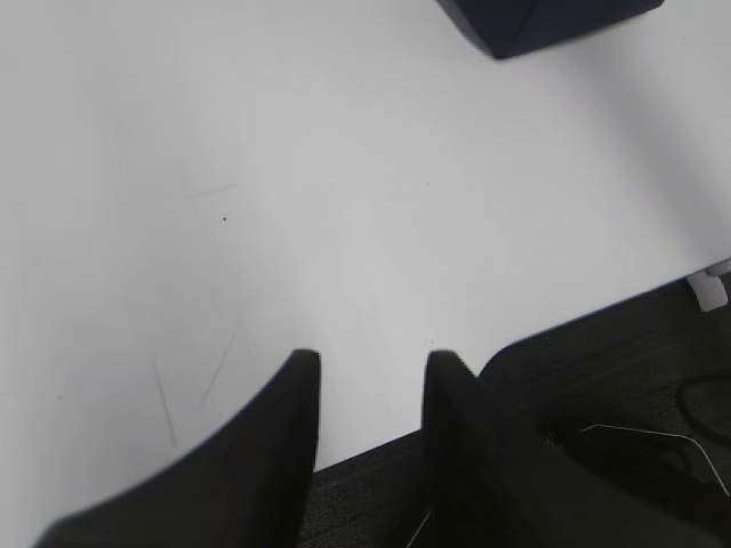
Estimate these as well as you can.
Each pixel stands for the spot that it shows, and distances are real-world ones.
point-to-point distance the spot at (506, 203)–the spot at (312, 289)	13.5 centimetres
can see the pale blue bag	false
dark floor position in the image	(641, 387)
